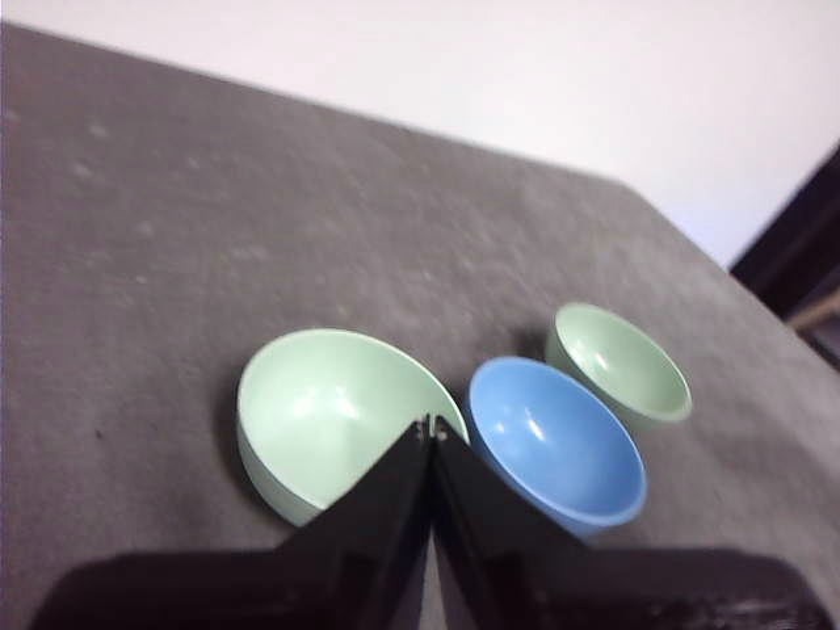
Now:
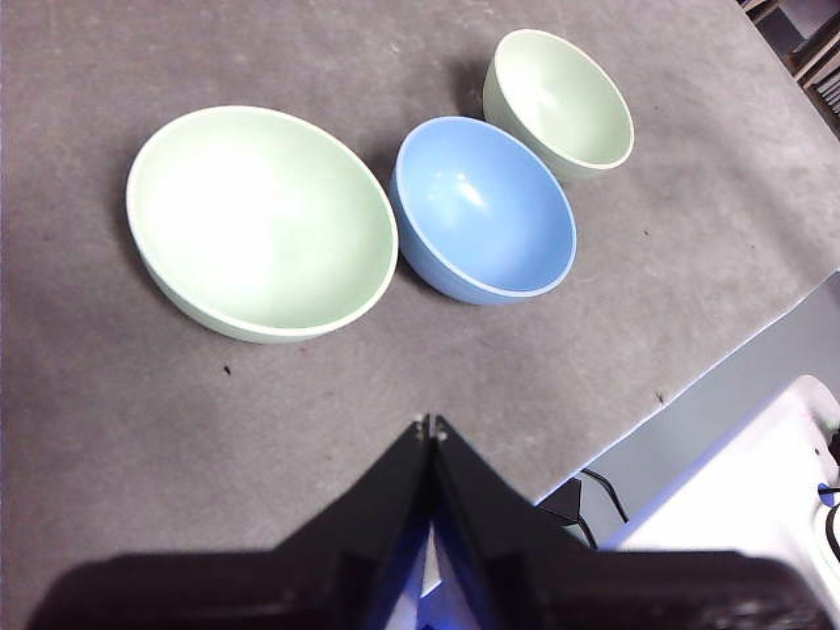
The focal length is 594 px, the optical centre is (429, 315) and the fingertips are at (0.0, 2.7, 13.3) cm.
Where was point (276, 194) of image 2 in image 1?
[357, 407]
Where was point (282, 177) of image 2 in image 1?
[365, 393]
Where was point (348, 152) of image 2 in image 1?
[426, 372]
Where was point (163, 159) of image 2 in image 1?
[274, 364]
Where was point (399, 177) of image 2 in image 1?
[471, 401]
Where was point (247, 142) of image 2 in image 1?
[341, 360]
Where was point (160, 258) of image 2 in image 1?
[257, 442]
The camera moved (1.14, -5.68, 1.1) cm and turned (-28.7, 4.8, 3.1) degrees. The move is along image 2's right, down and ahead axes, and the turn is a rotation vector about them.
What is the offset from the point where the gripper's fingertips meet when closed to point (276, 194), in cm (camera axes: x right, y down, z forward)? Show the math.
In image 1: (357, 407)
Lens distortion: small
Corrected for the turn = (357, 407) rotated by (28.7, -4.8, -3.1) degrees = (297, 105)
Disparity in y = 105 - 194 = -89 px
Pixels from centre = 105 - 315 = -210 px
Depth = (focal length * move down - pixels from centre * move ahead) / disparity = (594 * (-5.68) - (-210) * 1.1) / (-89) = (-3373.92 - (-231)) / (-89) = -3142.92 / (-89) = 35.3 cm
Right of the camera = (x - centre x) * depth / focal length = (276 - 429) * 35.3 / 594 = -9.1 cm
Down from the camera = (y - centre y) * depth / focal length = (194 - 315) * 35.3 / 594 = -7.2 cm
Offset = (right, down, depth) - fingertips = (-9.1, -7.2, 35.3) - (0.0, 2.7, 13.3) = (-9.1, -9.9, 22.0) cm
If I closed now, would that point be between the fingertips? no
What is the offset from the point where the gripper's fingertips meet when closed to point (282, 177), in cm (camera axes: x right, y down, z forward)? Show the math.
In image 1: (365, 393)
Lens distortion: small
Corrected for the turn = (365, 393) rotated by (28.7, -4.8, -3.1) degrees = (303, 89)
Disparity in y = 89 - 177 = -88 px
Pixels from centre = 89 - 315 = -226 px
Depth = (focal length * move down - pixels from centre * move ahead) / disparity = (594 * (-5.68) - (-226) * 1.1) / (-88) = (-3373.92 - (-248.6)) / (-88) = -3125.32 / (-88) = 35.5 cm
Right of the camera = (x - centre x) * depth / focal length = (282 - 429) * 35.5 / 594 = -8.8 cm
Down from the camera = (y - centre y) * depth / focal length = (177 - 315) * 35.5 / 594 = -8.2 cm
Offset = (right, down, depth) - fingertips = (-8.8, -8.2, 35.5) - (0.0, 2.7, 13.3) = (-8.8, -10.9, 22.2) cm
If I closed now, would that point be between the fingertips? no
